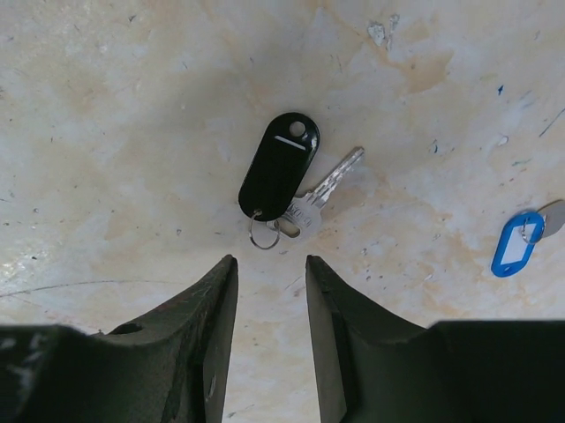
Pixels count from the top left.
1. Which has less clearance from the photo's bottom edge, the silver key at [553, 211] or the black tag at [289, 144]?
the silver key
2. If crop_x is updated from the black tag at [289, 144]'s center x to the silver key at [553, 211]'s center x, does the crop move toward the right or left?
right
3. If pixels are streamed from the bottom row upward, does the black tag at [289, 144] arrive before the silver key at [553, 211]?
no
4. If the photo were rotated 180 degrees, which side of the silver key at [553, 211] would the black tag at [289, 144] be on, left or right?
right
